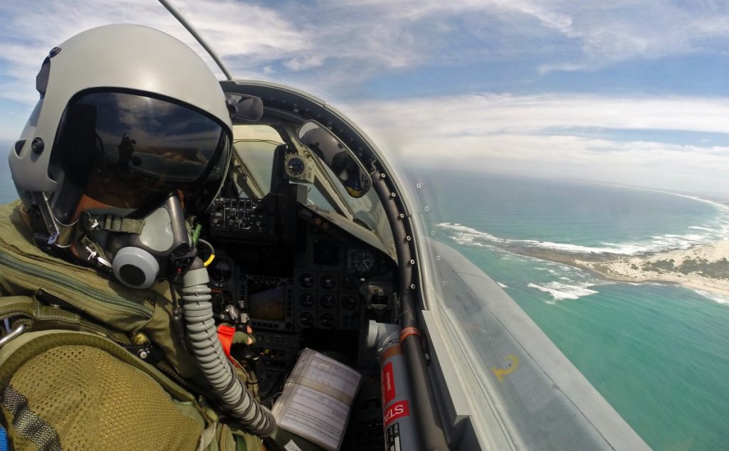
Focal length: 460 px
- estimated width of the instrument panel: 56 centimetres
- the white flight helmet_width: 27 centimetres
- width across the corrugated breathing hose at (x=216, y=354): 4 centimetres
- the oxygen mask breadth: 12 centimetres
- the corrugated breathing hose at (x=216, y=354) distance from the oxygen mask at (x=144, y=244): 18 centimetres
